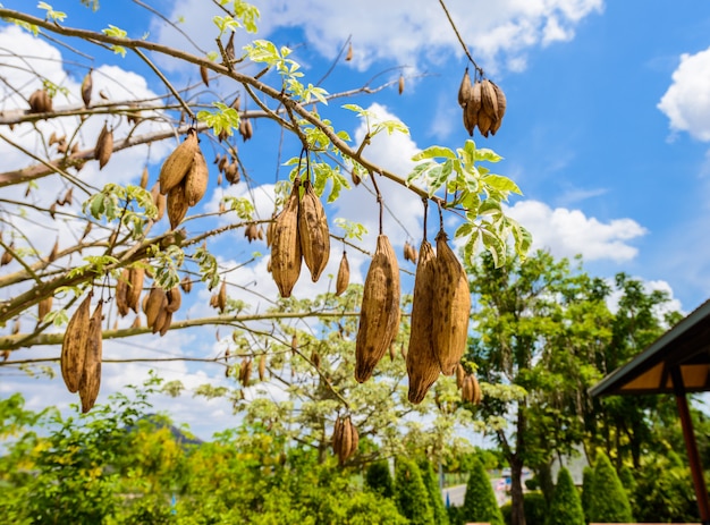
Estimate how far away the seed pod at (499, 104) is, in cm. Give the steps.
Opposite edges: (495, 83), (494, 135)
Physical span ≈ 17.4 cm
Span in the image = √((495 - 494)² + (135 - 83)²) = 52 px
Focal length ≈ 500 px
Depth = focal length × physical span / span in the image = 500 × 17.4 / 52 = 167.3 cm
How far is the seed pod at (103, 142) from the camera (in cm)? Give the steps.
Opposite edges: (111, 129), (99, 169)
Physical span ≈ 20.5 cm
Span in the image = √((111 - 99)² + (169 - 129)²) = 42 px
Depth = focal length × physical span / span in the image = 500 × 20.5 / 42 = 244.0 cm
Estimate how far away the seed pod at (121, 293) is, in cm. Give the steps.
Opposite edges: (123, 270), (123, 317)
Physical span ≈ 20.1 cm
Span in the image = 317 - 270 = 47 px
Depth = focal length × physical span / span in the image = 500 × 20.1 / 47 = 213.8 cm
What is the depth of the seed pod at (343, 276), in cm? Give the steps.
Opposite edges: (345, 251), (339, 296)
Physical span ≈ 14.3 cm
Span in the image = √((345 - 339)² + (296 - 251)²) = 45 px
Depth = focal length × physical span / span in the image = 500 × 14.3 / 45 = 158.9 cm
